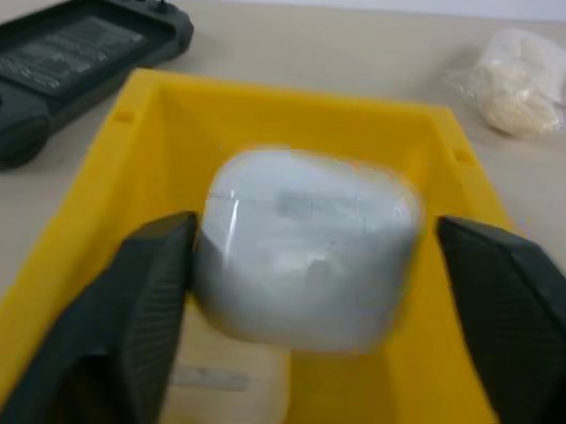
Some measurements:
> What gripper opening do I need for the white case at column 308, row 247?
I'd put it at 4.7 cm.
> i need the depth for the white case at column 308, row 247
Looks like 8.8 cm.
